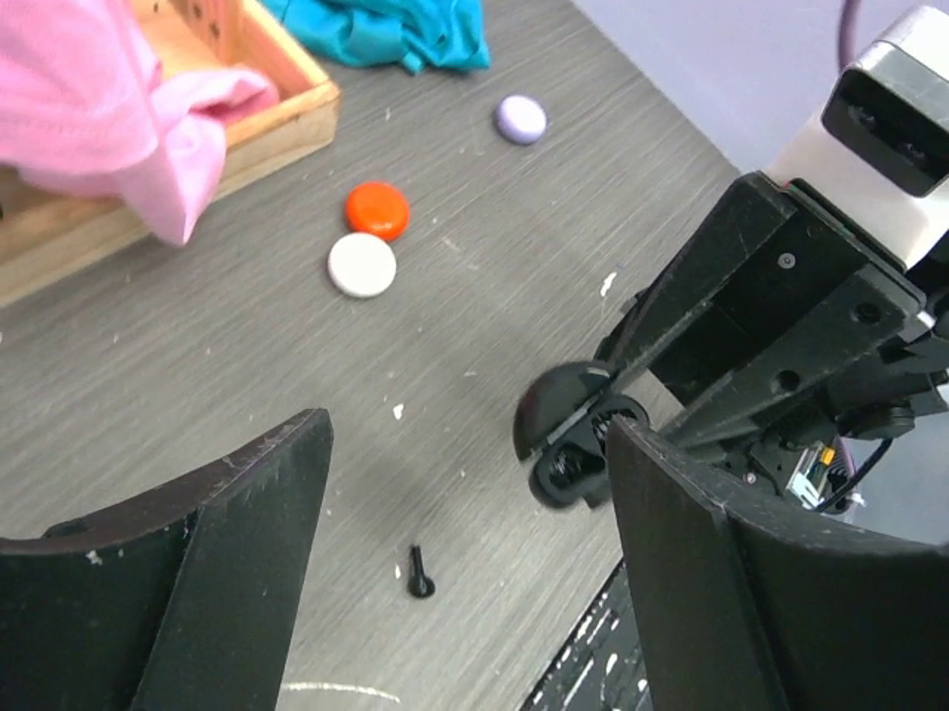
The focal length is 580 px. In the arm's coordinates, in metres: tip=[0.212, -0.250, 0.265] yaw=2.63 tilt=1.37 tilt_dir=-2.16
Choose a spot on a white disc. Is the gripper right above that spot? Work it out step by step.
White disc: pixel (361, 262)
Spot straight below the gripper: (332, 555)
Error right in the picture ≈ -0.005 m (measured in the arm's xy plane; from this camera angle, the point appears right of the landing spot)
Error up in the picture ≈ 0.201 m
Picture right, in the arm's axes = (cos(yaw), sin(yaw)) = (cos(2.63), sin(2.63)) = (-0.872, 0.490)
Picture up, in the arm's axes = (-sin(yaw), cos(yaw)) = (-0.490, -0.872)
Move = error right × picture right + error up × picture up = -0.005 × (-0.872, 0.490) + 0.201 × (-0.490, -0.872) = (-0.094, -0.178) m
Goal = tip + move = (0.212, -0.250) + (-0.094, -0.178) = (0.118, -0.428) m
Distance to move = √((-0.094)² + (-0.178)²) = 0.201 m
Lined up (within 0.02 m)? 0.201 ≥ 0.02, so no
